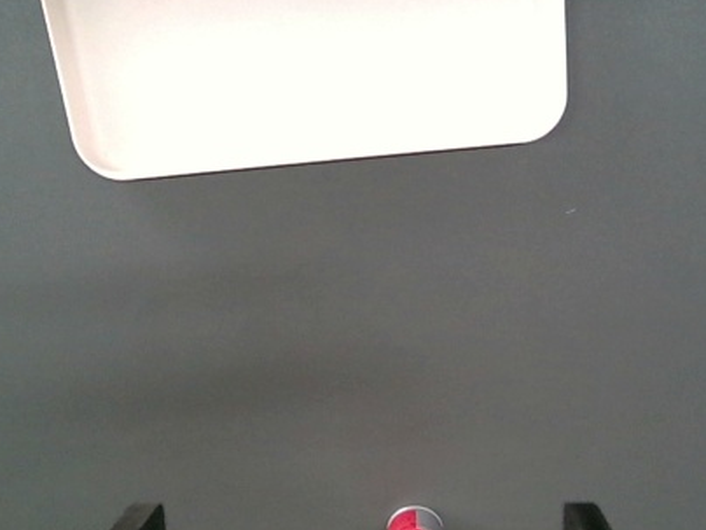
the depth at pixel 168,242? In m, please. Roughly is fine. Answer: approx. 0.56 m
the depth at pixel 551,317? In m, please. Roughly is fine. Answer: approx. 0.56 m
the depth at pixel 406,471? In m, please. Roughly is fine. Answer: approx. 0.60 m
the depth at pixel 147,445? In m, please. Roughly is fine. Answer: approx. 0.61 m
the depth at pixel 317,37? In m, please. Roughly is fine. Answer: approx. 0.51 m
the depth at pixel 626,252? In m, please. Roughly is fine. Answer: approx. 0.54 m
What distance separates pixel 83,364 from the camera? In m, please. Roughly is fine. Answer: approx. 0.59 m
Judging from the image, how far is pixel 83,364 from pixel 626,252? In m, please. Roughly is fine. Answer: approx. 0.47 m
